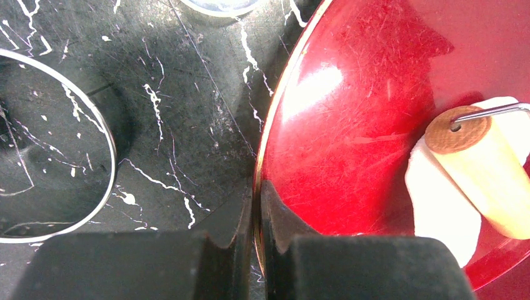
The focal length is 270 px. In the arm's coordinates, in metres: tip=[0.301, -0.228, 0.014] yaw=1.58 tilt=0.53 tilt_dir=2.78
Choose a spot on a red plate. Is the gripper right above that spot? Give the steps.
Red plate: at (350, 125)
Spot straight below the gripper: (255, 183)
Error right in the picture ≈ 0.052 m
Error up in the picture ≈ 0.032 m
Picture right, in the arm's axes = (cos(yaw), sin(yaw)) = (cos(1.58), sin(1.58)) = (-0.009, 1.000)
Picture up, in the arm's axes = (-sin(yaw), cos(yaw)) = (-1.000, -0.009)
Move = error right × picture right + error up × picture up = 0.052 × (-0.009, 1.000) + 0.032 × (-1.000, -0.009) = (-0.032, 0.052) m
Target = tip + move = (0.301, -0.228) + (-0.032, 0.052) = (0.269, -0.176) m
Distance to move = √((-0.032)² + 0.052²) = 0.061 m
Lined up (within 0.02 m)? 0.061 ≥ 0.02, so no
